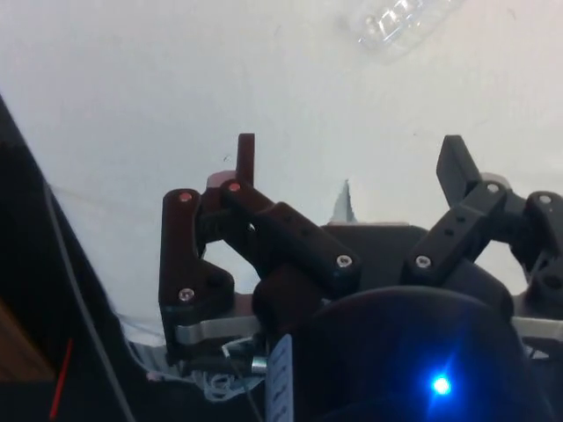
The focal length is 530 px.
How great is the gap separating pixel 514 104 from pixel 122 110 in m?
0.435

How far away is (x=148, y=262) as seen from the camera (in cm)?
78.8

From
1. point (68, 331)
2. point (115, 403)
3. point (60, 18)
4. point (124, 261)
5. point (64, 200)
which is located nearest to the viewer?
point (60, 18)

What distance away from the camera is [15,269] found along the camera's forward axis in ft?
4.100

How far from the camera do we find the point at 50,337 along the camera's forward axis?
1143 millimetres

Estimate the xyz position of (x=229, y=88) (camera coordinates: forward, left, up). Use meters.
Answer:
(0.578, 0.058, 0.143)

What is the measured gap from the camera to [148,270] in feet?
2.628

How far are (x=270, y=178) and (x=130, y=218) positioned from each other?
0.201 m

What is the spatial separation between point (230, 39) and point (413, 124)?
0.755ft

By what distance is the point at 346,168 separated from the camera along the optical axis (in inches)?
26.07

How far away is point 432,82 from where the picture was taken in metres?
0.578

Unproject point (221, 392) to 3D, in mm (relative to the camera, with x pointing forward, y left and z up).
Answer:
(1014, 117, -324)

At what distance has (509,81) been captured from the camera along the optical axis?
580 mm

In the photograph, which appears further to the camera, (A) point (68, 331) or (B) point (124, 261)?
(A) point (68, 331)

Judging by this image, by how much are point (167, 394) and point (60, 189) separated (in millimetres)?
559

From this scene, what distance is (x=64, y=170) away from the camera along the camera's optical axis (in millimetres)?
656

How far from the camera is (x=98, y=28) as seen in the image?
1.726ft

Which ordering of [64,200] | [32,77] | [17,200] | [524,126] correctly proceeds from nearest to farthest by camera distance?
[32,77] < [524,126] < [64,200] < [17,200]

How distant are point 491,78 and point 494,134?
0.259ft

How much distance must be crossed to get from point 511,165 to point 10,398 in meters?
1.019

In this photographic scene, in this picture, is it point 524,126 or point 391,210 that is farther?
point 391,210

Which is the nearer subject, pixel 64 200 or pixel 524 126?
pixel 524 126

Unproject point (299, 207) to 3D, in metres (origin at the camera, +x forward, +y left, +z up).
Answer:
(0.710, -0.022, 0.017)
